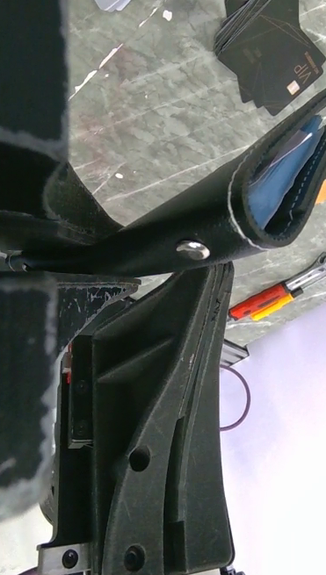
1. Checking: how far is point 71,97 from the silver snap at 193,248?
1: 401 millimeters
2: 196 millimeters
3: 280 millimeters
3
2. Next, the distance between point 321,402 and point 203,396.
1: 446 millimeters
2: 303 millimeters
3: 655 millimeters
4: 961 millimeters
3
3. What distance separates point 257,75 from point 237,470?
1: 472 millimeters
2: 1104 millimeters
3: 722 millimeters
3
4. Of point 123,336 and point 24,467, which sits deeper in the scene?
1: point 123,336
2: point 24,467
1
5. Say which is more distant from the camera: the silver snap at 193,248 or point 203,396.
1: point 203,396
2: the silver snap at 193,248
1
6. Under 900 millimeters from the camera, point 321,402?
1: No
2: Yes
2
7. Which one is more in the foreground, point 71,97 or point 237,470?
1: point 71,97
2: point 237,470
1
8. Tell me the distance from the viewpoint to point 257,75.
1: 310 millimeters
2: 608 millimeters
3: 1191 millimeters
1
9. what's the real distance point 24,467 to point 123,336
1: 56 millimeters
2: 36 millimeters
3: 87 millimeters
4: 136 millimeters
4
